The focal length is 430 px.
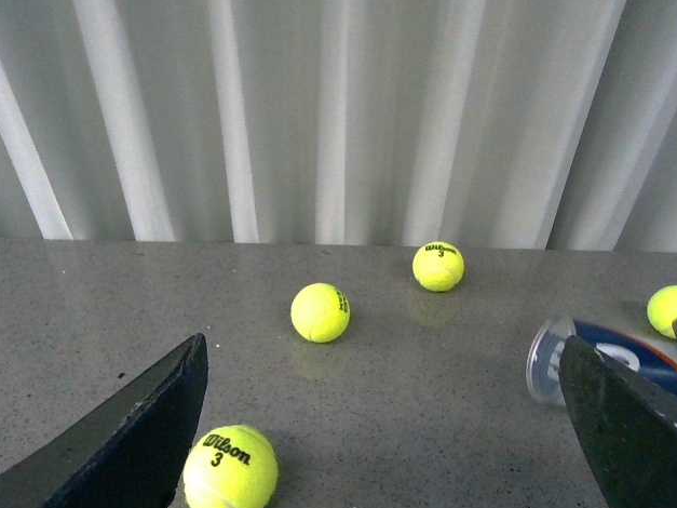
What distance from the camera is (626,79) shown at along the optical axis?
59.1 cm

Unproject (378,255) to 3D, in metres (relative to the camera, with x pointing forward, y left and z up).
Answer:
(0.687, -0.063, -0.003)

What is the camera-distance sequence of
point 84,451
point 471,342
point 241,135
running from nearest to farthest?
1. point 84,451
2. point 471,342
3. point 241,135

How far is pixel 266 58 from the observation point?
1.846ft

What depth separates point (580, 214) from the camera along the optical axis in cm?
70.0

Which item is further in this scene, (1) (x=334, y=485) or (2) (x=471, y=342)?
(2) (x=471, y=342)

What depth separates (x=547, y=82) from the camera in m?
0.587

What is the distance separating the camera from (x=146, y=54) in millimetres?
550

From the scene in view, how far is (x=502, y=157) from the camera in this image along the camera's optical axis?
653 mm

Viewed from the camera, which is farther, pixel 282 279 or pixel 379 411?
pixel 282 279

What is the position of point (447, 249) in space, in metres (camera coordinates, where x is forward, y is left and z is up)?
(0.585, -0.148, 0.007)

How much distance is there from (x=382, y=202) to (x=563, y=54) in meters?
0.314

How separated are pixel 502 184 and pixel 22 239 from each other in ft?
2.492

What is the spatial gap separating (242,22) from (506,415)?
20.96 inches

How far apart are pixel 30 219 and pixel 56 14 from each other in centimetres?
31.3

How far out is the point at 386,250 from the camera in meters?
0.702

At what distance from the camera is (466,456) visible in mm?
380

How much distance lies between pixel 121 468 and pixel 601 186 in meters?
0.758

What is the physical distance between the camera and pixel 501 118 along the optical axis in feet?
2.040

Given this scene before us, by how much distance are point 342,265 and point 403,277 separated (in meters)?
0.092

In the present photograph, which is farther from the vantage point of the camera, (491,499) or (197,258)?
(197,258)

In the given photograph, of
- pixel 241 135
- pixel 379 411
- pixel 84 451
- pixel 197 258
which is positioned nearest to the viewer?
pixel 84 451

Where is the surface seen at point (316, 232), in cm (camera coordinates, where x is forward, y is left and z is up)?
(70.7, 3.5, 3.4)
